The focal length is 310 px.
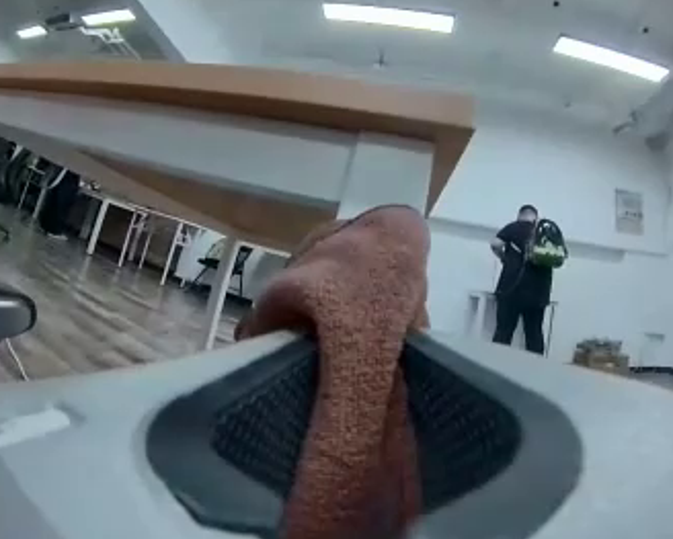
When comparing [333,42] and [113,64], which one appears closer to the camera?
[113,64]

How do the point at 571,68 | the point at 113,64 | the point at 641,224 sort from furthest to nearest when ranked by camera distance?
the point at 641,224 > the point at 571,68 > the point at 113,64

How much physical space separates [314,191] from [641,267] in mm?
4525

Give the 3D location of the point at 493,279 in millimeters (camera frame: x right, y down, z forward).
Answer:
(1719, 180, 3248)

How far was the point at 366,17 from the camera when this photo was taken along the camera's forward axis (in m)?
2.063

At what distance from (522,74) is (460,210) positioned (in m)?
1.803

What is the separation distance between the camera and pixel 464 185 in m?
3.248

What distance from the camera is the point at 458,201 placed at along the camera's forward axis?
3263mm

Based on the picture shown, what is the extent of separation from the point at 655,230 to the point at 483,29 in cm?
333.0

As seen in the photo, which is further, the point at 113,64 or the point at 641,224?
the point at 641,224

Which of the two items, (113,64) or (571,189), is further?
(571,189)

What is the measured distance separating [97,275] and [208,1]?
2797 mm

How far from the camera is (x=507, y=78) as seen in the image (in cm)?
276.3

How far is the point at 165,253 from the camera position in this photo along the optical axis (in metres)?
3.867

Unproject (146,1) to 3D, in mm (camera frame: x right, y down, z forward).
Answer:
(-1587, -1941, 1628)

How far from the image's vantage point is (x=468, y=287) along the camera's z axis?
330.1 cm

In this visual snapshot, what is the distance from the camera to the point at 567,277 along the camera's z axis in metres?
3.060

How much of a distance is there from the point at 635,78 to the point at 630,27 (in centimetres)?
65.8

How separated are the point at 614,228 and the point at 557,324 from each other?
4.519 feet

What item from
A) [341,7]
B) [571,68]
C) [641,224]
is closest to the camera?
[341,7]

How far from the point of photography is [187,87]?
7.14 inches

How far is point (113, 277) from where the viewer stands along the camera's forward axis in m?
2.763

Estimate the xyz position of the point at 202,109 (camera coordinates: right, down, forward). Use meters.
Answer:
(-0.104, -0.112, 0.200)
